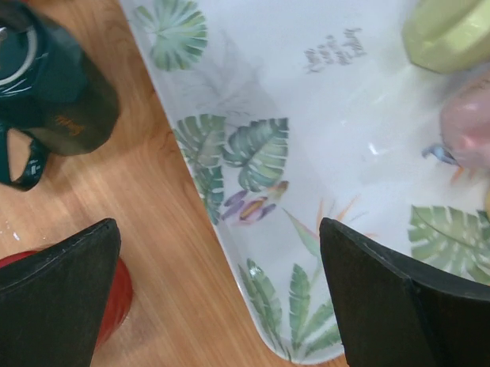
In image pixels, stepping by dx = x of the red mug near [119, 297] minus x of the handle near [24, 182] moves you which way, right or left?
right
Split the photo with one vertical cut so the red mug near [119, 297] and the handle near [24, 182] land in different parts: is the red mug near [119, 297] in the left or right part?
right
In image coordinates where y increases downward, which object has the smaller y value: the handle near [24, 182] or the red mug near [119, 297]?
the handle
